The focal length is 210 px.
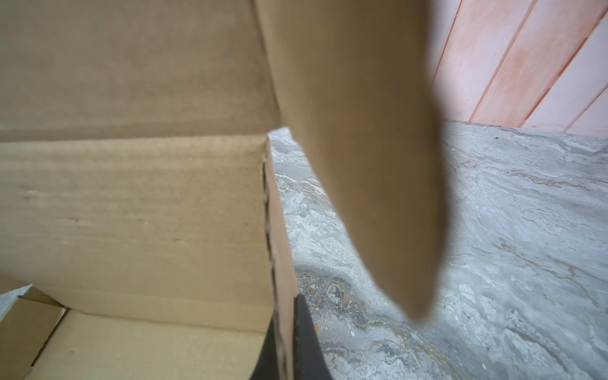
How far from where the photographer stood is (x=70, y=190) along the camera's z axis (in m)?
0.076

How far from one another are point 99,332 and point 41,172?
0.239m

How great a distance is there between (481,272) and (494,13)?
0.961 ft

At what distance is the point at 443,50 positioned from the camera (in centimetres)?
30.8

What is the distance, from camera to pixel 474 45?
29.1 centimetres

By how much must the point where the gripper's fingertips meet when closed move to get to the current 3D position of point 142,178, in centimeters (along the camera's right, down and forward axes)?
(-4.6, -5.3, -2.6)

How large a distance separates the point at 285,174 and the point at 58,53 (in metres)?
0.290

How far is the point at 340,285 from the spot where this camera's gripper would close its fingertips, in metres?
0.151

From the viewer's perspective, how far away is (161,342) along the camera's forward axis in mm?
210

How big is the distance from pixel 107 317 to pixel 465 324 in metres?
0.358

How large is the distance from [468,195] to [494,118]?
0.529ft

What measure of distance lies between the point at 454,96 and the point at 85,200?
450 mm

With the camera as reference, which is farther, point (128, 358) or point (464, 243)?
point (464, 243)

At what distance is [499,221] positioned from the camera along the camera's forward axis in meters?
0.244

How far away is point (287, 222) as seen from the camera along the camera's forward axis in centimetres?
28.1

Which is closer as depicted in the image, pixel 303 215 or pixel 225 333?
pixel 225 333

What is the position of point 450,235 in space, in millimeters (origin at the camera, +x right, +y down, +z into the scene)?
(183, 54, 242)

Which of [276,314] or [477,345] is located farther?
[477,345]

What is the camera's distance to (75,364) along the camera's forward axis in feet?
0.679

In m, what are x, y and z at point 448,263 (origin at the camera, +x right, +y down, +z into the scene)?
(0.169, 0.077, 0.225)

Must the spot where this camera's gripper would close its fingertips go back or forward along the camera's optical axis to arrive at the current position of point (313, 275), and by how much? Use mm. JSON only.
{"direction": "forward", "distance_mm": 141}

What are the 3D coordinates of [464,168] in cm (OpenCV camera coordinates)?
(24.3, -2.2, 29.5)

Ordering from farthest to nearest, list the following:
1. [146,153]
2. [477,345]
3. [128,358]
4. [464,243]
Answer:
1. [464,243]
2. [128,358]
3. [477,345]
4. [146,153]

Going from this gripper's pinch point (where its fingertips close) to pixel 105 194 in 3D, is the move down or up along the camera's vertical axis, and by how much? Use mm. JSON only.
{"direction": "up", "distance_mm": 47}

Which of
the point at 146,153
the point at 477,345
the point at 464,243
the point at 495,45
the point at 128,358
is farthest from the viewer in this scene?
the point at 495,45

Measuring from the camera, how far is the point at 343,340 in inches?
7.77

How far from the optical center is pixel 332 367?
0.187m
